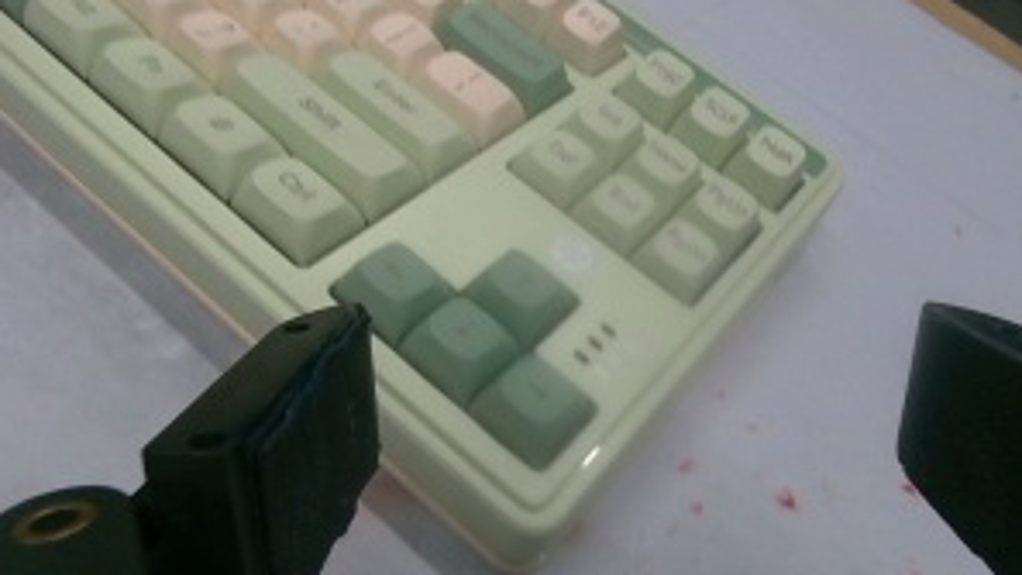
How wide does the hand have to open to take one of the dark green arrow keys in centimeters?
My estimate is 1.7 cm.
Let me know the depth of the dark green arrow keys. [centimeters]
It's roughly 14.8 cm from the lens.
